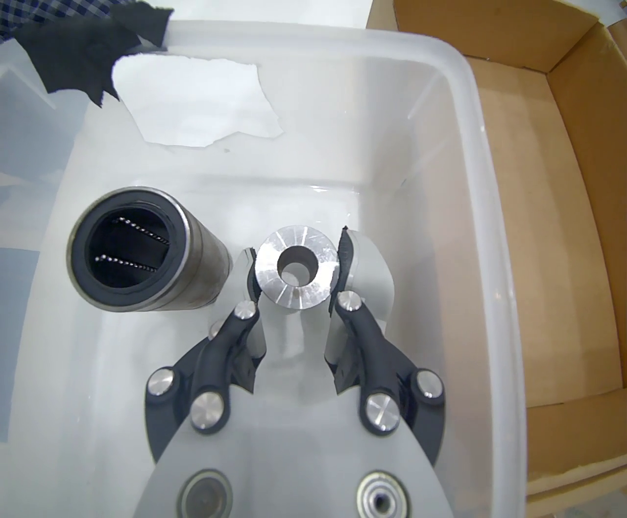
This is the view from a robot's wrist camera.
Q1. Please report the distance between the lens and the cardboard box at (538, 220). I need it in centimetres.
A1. 17.9 centimeters

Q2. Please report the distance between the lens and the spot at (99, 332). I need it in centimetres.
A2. 14.6 centimeters

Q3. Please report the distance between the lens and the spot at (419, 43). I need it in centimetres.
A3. 8.4 centimeters

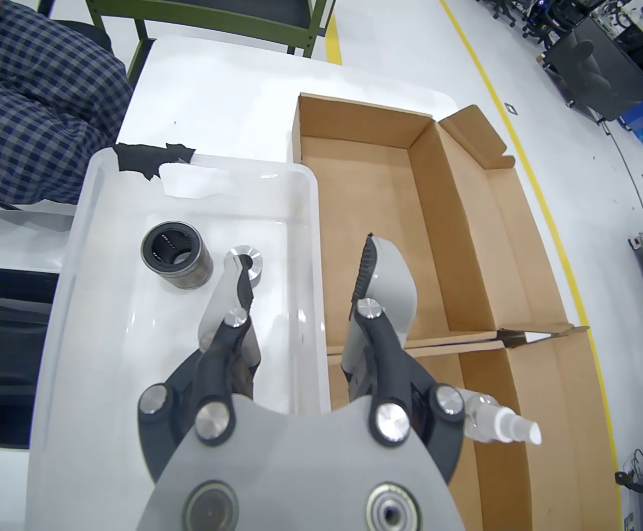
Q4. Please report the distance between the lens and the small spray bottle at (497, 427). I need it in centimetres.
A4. 17.7 centimeters

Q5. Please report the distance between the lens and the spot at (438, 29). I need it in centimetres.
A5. 198.9 centimeters

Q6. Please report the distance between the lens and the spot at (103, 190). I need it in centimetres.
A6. 20.7 centimeters

